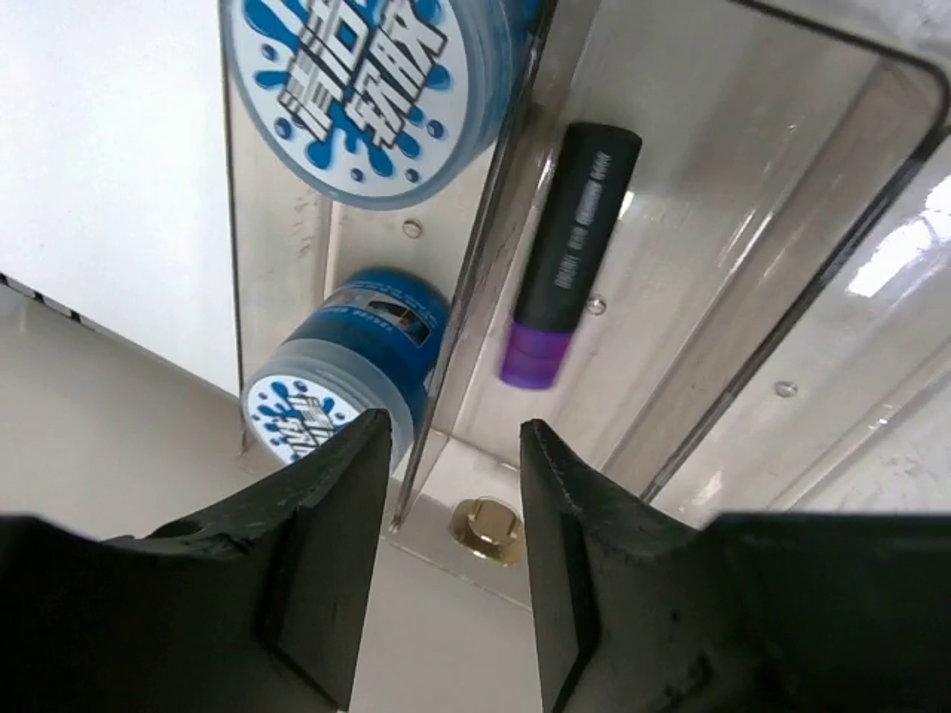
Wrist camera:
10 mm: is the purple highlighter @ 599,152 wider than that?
yes
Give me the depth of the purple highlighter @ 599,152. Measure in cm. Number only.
18.1
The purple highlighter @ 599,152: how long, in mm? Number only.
105
